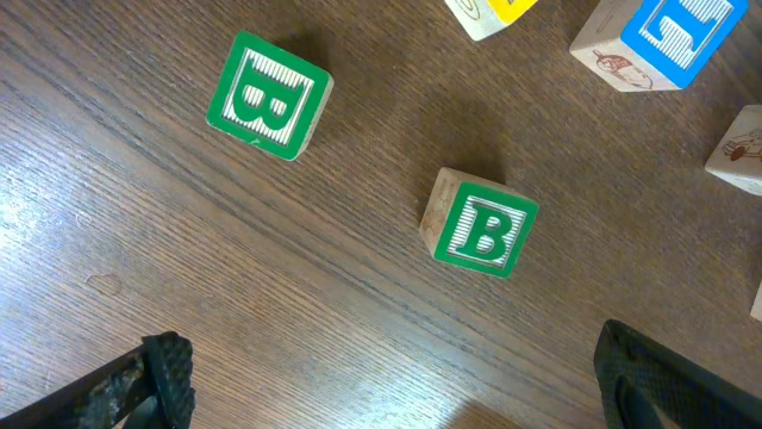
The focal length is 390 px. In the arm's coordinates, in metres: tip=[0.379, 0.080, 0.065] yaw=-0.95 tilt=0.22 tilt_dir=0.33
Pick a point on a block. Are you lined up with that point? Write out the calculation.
Block: pixel (274, 88)
Where the gripper would land: (369, 252)
Offset right in the image ≈ -0.031 m
Offset up in the image ≈ 0.064 m
Image right, in the arm's axes = (cos(yaw), sin(yaw)) = (cos(-0.95), sin(-0.95)) = (0.582, -0.813)
Image up, in the arm's axes = (-sin(yaw), cos(yaw)) = (0.813, 0.582)
Move = offset right × image right + offset up × image up = -0.031 × (0.582, -0.813) + 0.064 × (0.813, 0.582) = (0.034, 0.062) m
New position = tip + move = (0.379, 0.080) + (0.034, 0.062) = (0.413, 0.142) m
Length of the move = √(0.034² + 0.062²) = 0.071 m
Lined up (within 0.02 m)? 0.071 ≥ 0.02, so no
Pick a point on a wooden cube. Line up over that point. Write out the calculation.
Wooden cube: pixel (485, 17)
Where the gripper would land: (369, 252)
Offset right in the image ≈ 0.036 m
Offset up in the image ≈ 0.088 m
Image right, in the arm's axes = (cos(yaw), sin(yaw)) = (cos(-0.95), sin(-0.95)) = (0.582, -0.813)
Image up, in the arm's axes = (-sin(yaw), cos(yaw)) = (0.813, 0.582)
Move = offset right × image right + offset up × image up = 0.036 × (0.582, -0.813) + 0.088 × (0.813, 0.582) = (0.092, 0.022) m
New position = tip + move = (0.379, 0.080) + (0.092, 0.022) = (0.471, 0.102) m
Length of the move = √(0.092² + 0.022²) = 0.095 m
Lined up already (within 0.02 m)? 0.095 ≥ 0.02, so no
